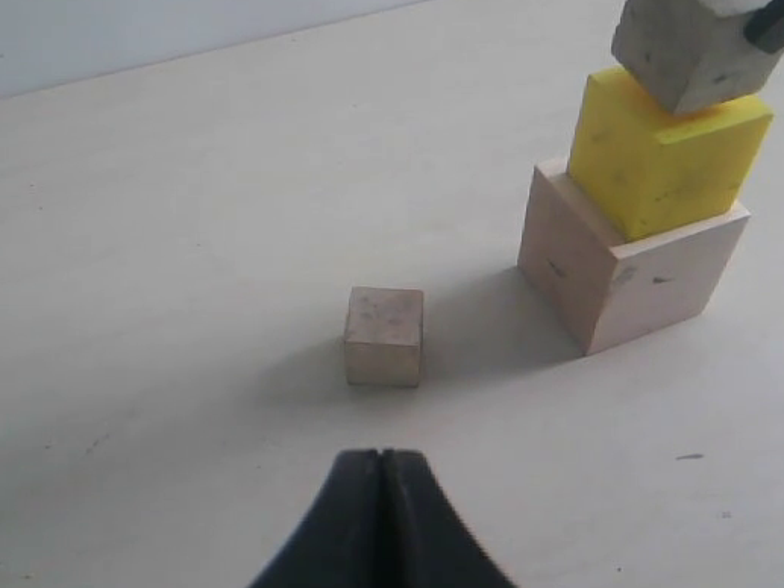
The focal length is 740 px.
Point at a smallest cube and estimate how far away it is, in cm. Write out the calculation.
Location: (384, 335)
Endpoints: (382, 385), (385, 288)
Size in pixels = √((385 - 382)² + (385 - 288)²) = 97 px
Actual size ≈ 5.3 cm
Depth = focal length × actual size / size in pixels = 740 × 5.3 / 97 = 40.4 cm
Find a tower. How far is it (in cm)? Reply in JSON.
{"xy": [633, 273], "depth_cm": 37.7}
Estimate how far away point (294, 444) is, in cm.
39.0
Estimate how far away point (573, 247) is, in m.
0.40
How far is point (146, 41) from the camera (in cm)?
61.9
